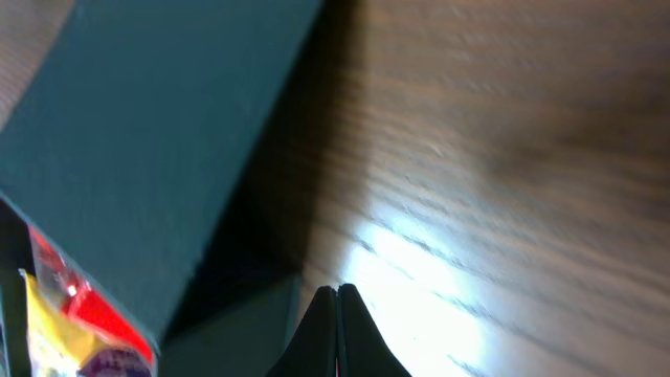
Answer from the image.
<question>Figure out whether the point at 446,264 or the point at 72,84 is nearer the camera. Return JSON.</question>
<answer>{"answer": "point at 446,264"}</answer>
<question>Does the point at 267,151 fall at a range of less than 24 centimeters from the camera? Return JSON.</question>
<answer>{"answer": true}</answer>
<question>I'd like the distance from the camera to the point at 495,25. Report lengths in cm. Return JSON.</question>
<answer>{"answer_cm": 11.5}</answer>
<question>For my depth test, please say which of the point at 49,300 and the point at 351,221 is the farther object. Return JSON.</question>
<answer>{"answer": "point at 49,300"}</answer>
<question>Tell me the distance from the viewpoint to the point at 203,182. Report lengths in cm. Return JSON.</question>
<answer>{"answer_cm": 12.4}</answer>
